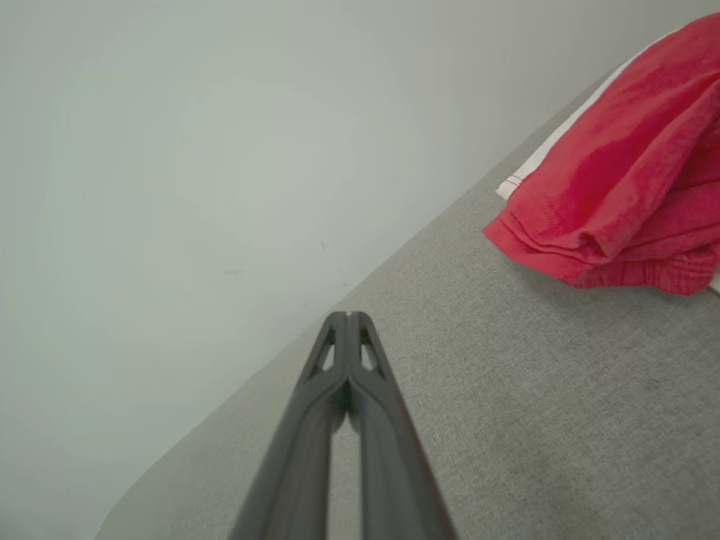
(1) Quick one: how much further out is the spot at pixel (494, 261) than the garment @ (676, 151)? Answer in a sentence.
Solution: With the garment @ (676, 151) set to zero depth, the spot at pixel (494, 261) sits at 13.0 cm.
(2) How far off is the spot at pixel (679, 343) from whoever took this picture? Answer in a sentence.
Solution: From the viewpoint of this photo, the spot at pixel (679, 343) is 15.5 cm away.
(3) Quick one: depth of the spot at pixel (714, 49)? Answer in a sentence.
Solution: The spot at pixel (714, 49) is at a depth of 17.4 cm.
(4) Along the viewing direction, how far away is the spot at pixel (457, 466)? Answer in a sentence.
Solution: From the viewpoint of this photo, the spot at pixel (457, 466) is 19.0 cm away.
